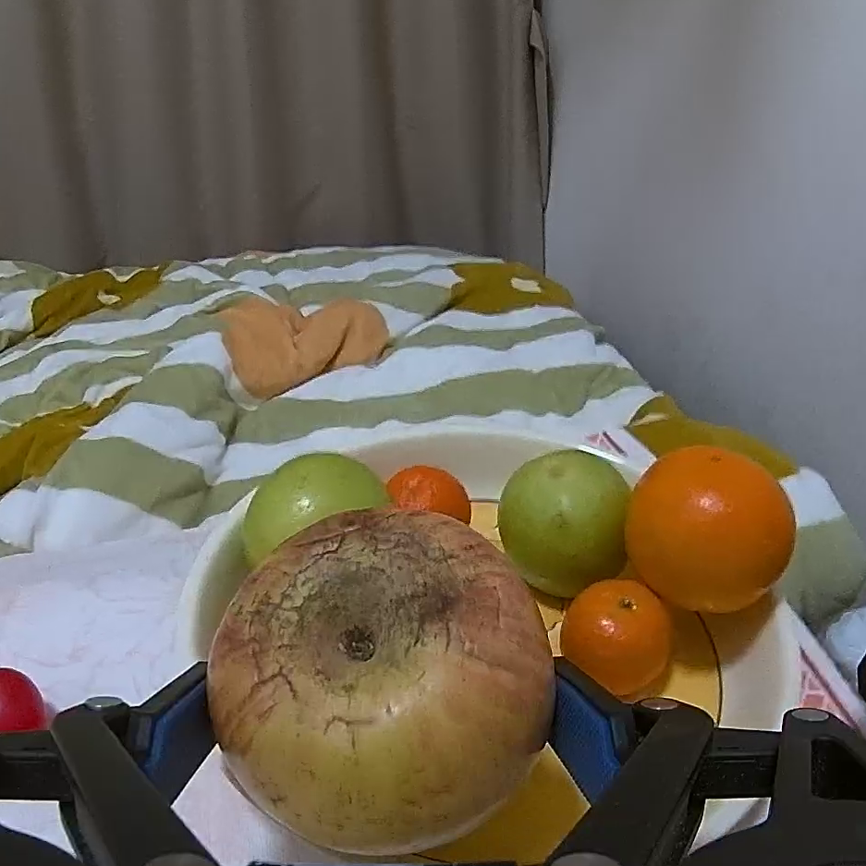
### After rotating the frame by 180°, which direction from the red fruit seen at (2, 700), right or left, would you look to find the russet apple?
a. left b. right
a

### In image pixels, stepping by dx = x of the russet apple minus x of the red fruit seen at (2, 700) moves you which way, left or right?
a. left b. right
b

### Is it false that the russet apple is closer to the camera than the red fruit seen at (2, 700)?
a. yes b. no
b

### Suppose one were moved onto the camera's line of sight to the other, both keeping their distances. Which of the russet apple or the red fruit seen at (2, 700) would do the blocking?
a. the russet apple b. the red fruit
a

